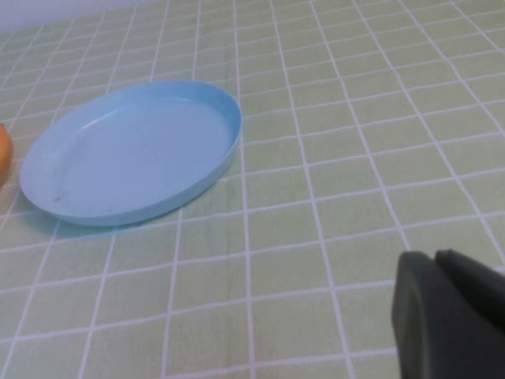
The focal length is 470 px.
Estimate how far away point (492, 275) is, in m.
0.101
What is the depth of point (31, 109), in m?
0.491
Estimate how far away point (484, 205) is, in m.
0.309
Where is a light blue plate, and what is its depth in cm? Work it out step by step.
Position in the image: (130, 155)
Endpoints: (23, 191), (241, 118)
Size in the image = √((241 - 23)² + (191 - 118)²) = 230 px
True size ≈ 17.9 cm
Depth = focal length · true size / size in the image = 470 · 17.9 / 230 = 36.6 cm
